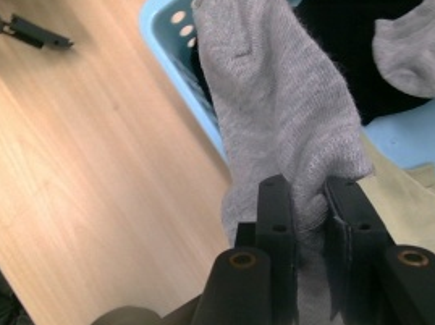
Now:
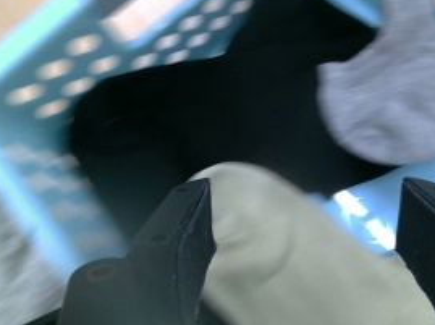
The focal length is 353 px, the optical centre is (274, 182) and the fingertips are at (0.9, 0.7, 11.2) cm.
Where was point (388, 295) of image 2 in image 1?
[402, 196]
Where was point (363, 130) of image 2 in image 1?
[400, 70]
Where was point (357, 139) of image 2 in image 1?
[395, 76]
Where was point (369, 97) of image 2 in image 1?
[408, 47]
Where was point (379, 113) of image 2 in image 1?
[413, 59]
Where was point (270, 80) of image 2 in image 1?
[337, 28]
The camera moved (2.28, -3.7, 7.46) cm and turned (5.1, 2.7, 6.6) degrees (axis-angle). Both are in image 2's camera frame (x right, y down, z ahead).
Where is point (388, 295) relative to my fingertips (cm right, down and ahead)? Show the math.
In image 1: (402, 196)
Lens distortion: small
Without the rotation = (402, 196) rotated by (-5.1, -2.7, -6.6) degrees = (387, 213)
Disparity in y = 213 - 295 = -82 px
Pixels from centre = 213 - 182 = 31 px
Depth = (focal length * move down - pixels from centre * move ahead) / disparity = (353 * (-3.7) - 31 * 7.46) / (-82) = (-1306.1 - 231.26) / (-82) = -1537.36 / (-82) = 18.7 cm
Right of the camera = (x - centre x) * depth / focal length = (388 - 274) * 18.7 / 353 = 6.0 cm
Down from the camera = (y - centre y) * depth / focal length = (295 - 182) * 18.7 / 353 = 6.0 cm
Offset = (right, down, depth) - fingertips = (6.0, 6.0, 18.7) - (0.9, 0.7, 11.2) = (5.1, 5.3, 7.5) cm
Between the fingers? no
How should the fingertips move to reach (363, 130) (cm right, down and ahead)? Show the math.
In image 1: (400, 70)
Lens distortion: small
Without the rotation = (400, 70) rotated by (-5.1, -2.7, -6.6) degrees = (367, 93)
Disparity in y = 93 - 130 = -37 px
Pixels from centre = 93 - 182 = -89 px
Depth = (focal length * move down - pixels from centre * move ahead) / disparity = (353 * (-3.7) - (-89) * 7.46) / (-37) = (-1306.1 - (-663.94)) / (-37) = -642.16 / (-37) = 17.4 cm
Right of the camera = (x - centre x) * depth / focal length = (363 - 274) * 17.4 / 353 = 4.4 cm
Down from the camera = (y - centre y) * depth / focal length = (130 - 182) * 17.4 / 353 = -2.6 cm
Offset = (right, down, depth) - fingertips = (4.4, -2.6, 17.4) - (0.9, 0.7, 11.2) = (3.5, -3.3, 6.2) cm
Between the fingers? no
